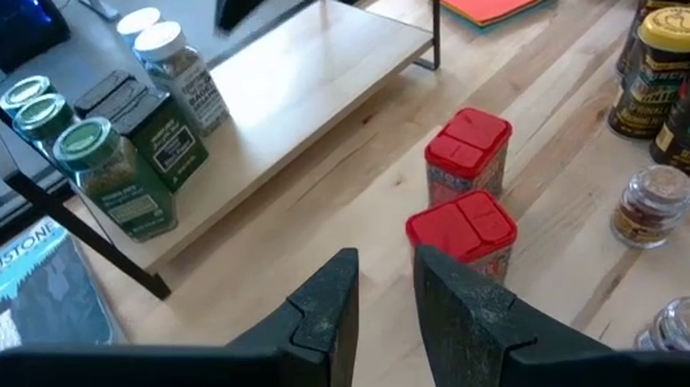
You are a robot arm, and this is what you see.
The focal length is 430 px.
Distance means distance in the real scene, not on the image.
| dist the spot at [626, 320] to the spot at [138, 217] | 38.2 centimeters. |
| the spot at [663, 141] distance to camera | 36.1 centimeters. |
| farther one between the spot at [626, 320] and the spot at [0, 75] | The spot at [0, 75]. |
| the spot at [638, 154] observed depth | 38.7 centimeters. |
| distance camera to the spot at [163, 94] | 36.6 centimeters. |
